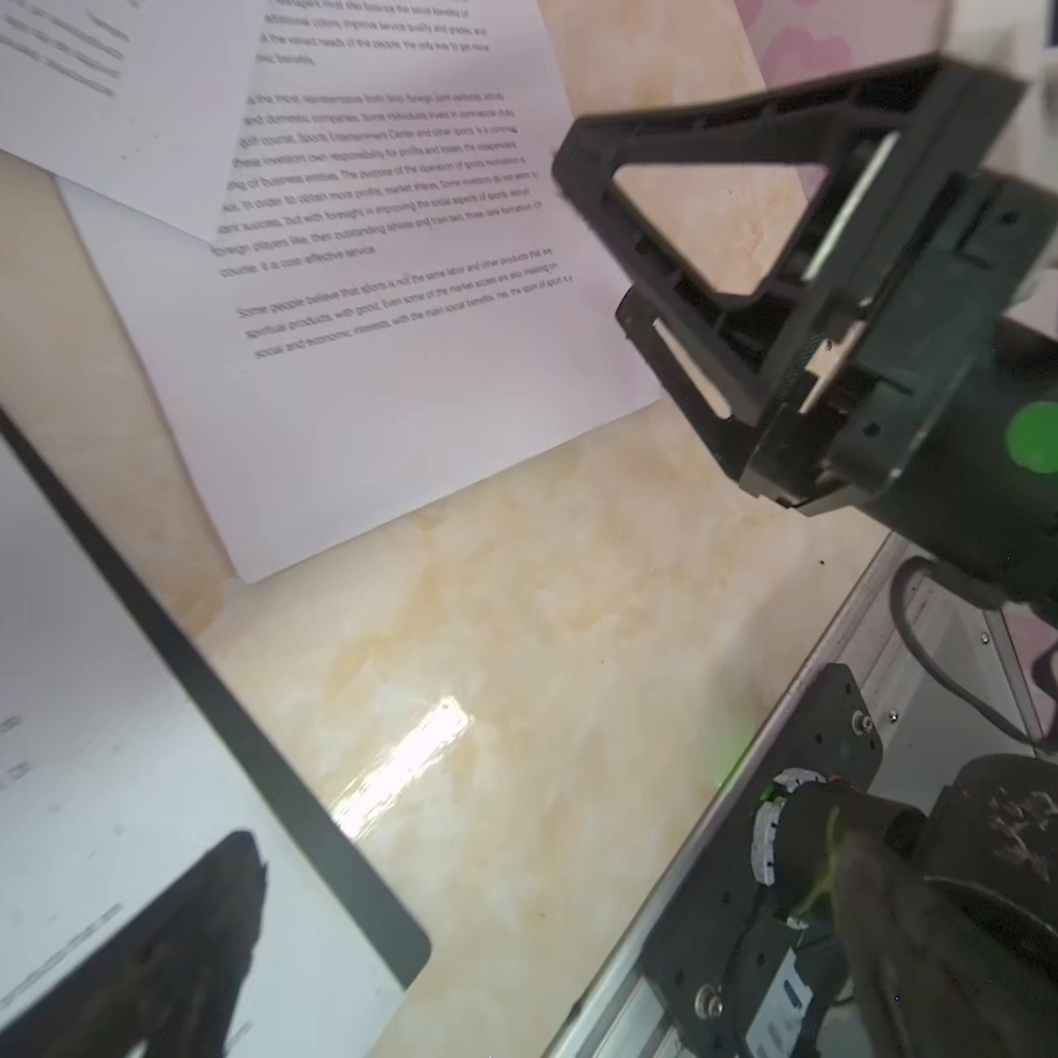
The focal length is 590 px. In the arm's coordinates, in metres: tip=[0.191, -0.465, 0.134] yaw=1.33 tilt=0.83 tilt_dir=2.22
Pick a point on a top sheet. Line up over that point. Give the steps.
Top sheet: pixel (97, 85)
Going straight down, the gripper lands at: (323, 741)
Error right in the picture: about -0.075 m
Error up in the picture: about 0.184 m
Picture right, in the arm's axes = (cos(yaw), sin(yaw)) = (cos(1.33), sin(1.33)) = (0.238, 0.971)
Picture up, in the arm's axes = (-sin(yaw), cos(yaw)) = (-0.971, 0.238)
Move = error right * picture right + error up * picture up = -0.075 * (0.238, 0.971) + 0.184 * (-0.971, 0.238) = (-0.197, -0.029) m
Goal = tip + move = (0.191, -0.465) + (-0.197, -0.029) = (-0.006, -0.494) m
Length of the move = sqrt((-0.197)^2 + (-0.029)^2) = 0.199 m
Lined up before the move (within 0.02 m)? 0.199 >= 0.02, so no
